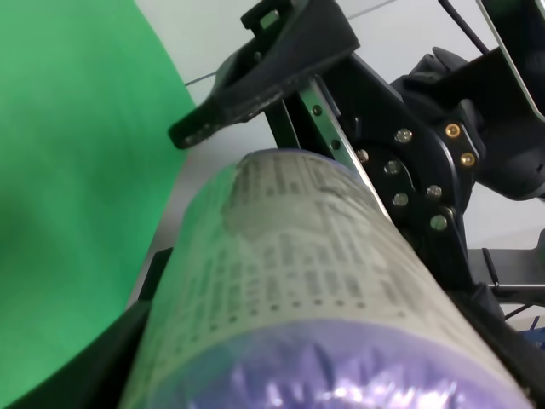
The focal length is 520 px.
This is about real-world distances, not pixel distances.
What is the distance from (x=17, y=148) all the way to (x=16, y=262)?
8.8cm

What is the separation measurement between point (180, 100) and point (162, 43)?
0.071 meters

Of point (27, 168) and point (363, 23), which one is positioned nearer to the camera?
point (27, 168)

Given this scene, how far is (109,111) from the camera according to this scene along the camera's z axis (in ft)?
1.650

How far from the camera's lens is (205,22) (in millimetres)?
660

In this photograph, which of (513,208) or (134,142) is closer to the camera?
(134,142)

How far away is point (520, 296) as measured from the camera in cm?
45.6

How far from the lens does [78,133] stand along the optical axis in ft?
1.497

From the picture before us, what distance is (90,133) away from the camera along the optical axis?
0.471m

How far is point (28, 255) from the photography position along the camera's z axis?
0.377m

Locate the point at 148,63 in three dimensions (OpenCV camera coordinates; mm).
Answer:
(-141, -158, 594)

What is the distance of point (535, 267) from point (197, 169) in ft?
1.427

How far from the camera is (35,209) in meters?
0.393

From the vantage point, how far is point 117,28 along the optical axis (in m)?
0.550

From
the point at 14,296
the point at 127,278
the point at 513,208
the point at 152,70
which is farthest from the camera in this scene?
the point at 513,208

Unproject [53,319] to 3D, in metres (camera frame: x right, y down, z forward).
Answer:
(-0.162, 0.087, 0.388)

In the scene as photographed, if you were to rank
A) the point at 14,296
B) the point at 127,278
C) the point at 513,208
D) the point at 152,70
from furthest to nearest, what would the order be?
1. the point at 513,208
2. the point at 152,70
3. the point at 127,278
4. the point at 14,296

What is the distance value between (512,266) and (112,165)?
0.377 meters

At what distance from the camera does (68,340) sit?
39.9 centimetres

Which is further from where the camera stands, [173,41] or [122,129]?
[173,41]

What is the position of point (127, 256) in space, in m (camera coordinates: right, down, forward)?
(-0.134, 0.051, 0.481)

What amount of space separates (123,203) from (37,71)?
5.38 inches

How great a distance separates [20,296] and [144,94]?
0.919 ft
